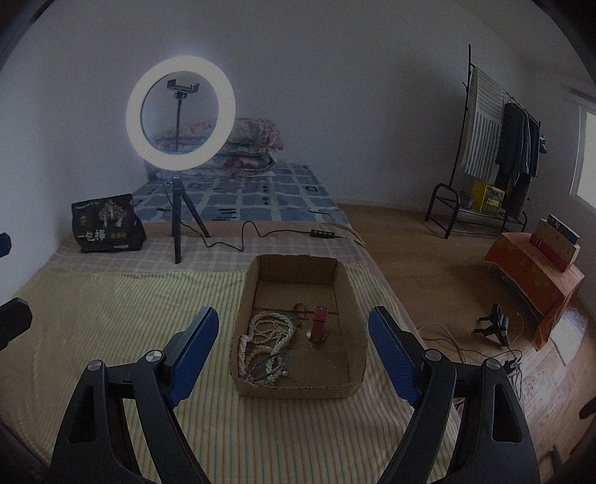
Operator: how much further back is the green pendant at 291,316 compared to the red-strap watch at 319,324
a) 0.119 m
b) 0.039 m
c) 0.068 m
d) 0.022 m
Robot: c
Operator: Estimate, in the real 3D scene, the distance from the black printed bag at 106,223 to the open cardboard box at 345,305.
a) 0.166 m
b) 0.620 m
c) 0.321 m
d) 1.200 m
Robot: b
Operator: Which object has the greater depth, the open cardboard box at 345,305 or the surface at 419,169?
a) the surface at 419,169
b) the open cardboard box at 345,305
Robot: a
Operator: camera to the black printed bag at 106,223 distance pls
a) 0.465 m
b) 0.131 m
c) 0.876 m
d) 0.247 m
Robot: a
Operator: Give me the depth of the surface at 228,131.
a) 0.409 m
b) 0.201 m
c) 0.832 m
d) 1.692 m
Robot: a
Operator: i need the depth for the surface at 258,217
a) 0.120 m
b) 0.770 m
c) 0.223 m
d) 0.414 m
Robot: b
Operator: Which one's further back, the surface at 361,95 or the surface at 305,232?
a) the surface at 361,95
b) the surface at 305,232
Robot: a
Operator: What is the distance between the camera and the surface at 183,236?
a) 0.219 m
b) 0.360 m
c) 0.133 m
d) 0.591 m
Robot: d
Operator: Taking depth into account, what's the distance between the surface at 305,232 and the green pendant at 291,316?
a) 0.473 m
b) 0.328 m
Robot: b
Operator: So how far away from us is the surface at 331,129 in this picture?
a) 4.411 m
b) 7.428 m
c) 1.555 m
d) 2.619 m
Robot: c
